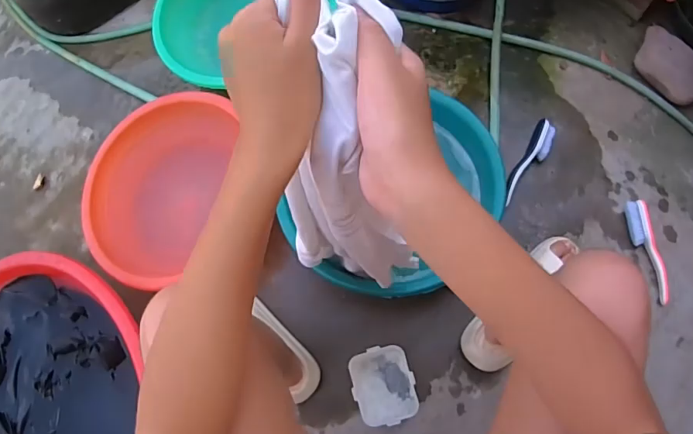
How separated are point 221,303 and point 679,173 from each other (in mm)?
947

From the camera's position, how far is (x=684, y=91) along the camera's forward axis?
80.3cm

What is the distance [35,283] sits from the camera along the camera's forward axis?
28.74 inches

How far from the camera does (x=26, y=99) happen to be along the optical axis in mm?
1063

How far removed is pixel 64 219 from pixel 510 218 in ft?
3.03

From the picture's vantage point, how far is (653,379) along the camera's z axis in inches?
26.71

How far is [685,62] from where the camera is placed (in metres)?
0.81

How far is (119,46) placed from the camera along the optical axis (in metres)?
1.05

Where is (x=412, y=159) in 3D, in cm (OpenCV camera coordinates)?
(3.3, -2.9, 23.9)

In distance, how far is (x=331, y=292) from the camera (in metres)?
0.82

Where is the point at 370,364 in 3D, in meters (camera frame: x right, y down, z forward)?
(0.040, 0.239, 0.752)

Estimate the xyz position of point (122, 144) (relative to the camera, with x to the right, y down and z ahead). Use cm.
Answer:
(-41.2, -14.0, 80.7)

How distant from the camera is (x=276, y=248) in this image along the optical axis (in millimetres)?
855

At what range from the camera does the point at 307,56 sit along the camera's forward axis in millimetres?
254
